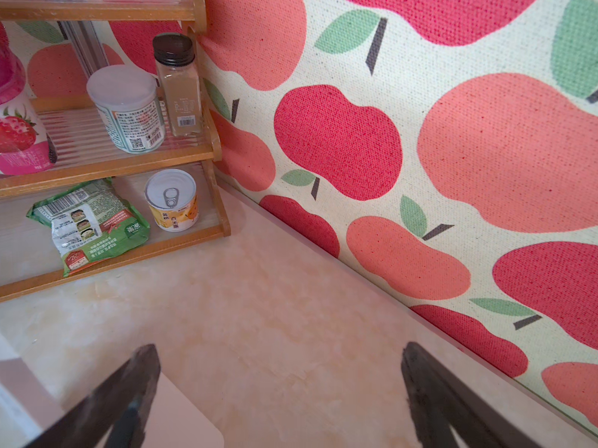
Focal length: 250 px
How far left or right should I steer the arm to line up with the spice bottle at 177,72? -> left 117 millimeters
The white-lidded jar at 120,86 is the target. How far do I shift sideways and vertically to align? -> left 179 millimeters, then up 84 millimeters
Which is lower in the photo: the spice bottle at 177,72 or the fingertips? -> the fingertips
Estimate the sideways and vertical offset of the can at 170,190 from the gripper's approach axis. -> left 172 millimeters, then down 54 millimeters
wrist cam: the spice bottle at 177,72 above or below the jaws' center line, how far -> up 98 millimeters
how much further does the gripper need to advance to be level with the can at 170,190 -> 305 millimeters
